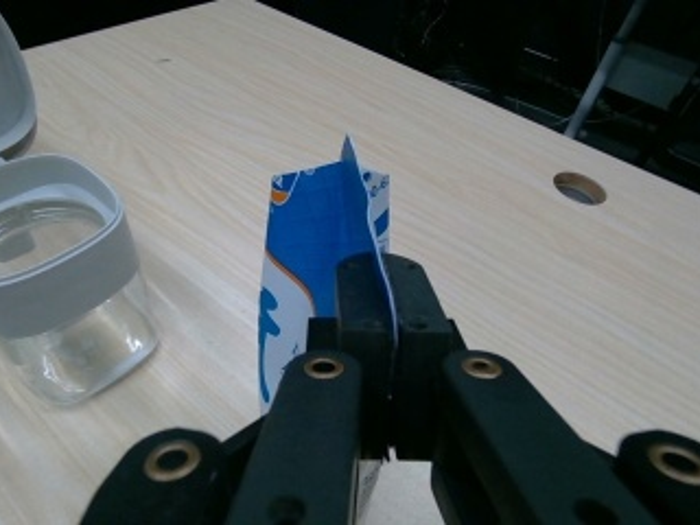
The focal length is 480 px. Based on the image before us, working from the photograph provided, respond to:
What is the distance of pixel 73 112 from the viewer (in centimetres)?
43.2

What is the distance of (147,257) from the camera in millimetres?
324

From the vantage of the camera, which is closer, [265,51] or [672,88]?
[265,51]

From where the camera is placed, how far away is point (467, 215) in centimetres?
40.1

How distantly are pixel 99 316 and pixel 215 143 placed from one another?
0.663 feet

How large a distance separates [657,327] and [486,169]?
0.194m

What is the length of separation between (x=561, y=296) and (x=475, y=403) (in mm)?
318

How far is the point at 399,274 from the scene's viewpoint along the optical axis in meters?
0.103

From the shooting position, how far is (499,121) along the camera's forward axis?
0.521 m

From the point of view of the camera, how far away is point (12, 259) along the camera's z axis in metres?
0.255

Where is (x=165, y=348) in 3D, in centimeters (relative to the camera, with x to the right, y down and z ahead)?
(-11.0, 5.1, 27.9)

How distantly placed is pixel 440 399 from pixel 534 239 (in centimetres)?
34.7

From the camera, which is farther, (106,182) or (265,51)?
(265,51)

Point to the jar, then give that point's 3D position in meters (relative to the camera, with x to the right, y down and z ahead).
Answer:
(44, 285), at (-0.123, 0.009, 0.187)

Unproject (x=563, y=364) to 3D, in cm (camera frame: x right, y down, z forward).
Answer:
(13.7, 6.5, 31.0)

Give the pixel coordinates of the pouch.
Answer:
(320, 252)

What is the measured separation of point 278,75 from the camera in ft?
1.740

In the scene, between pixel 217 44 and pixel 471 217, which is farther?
pixel 217 44

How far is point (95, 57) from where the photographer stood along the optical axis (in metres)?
0.507
